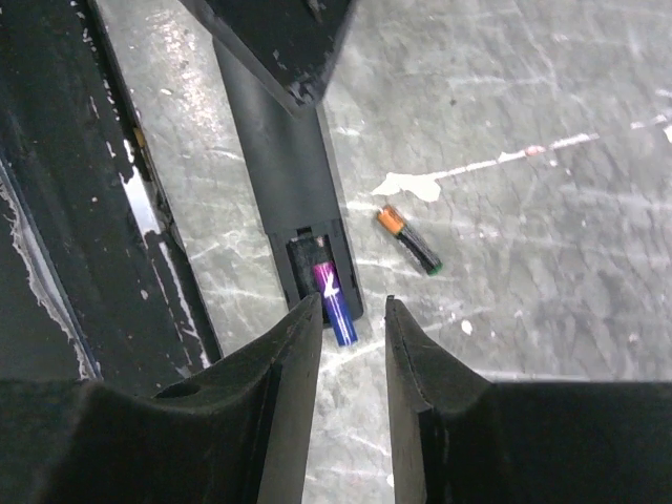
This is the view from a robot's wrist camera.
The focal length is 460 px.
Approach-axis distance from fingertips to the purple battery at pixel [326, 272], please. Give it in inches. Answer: 2.2 inches.
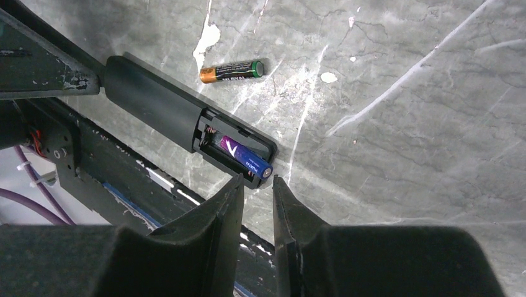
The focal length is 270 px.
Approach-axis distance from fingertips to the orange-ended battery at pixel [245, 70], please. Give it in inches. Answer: 2.0 inches.
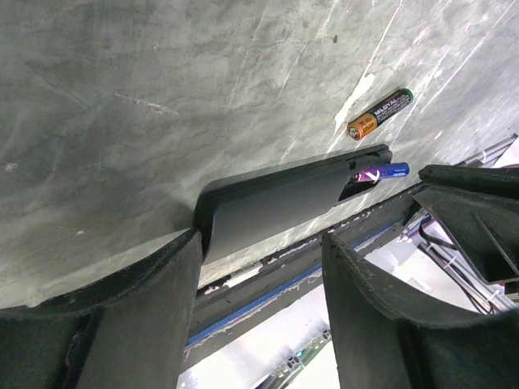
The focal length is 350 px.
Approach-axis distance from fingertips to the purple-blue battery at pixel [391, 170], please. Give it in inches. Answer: 3.3 inches.
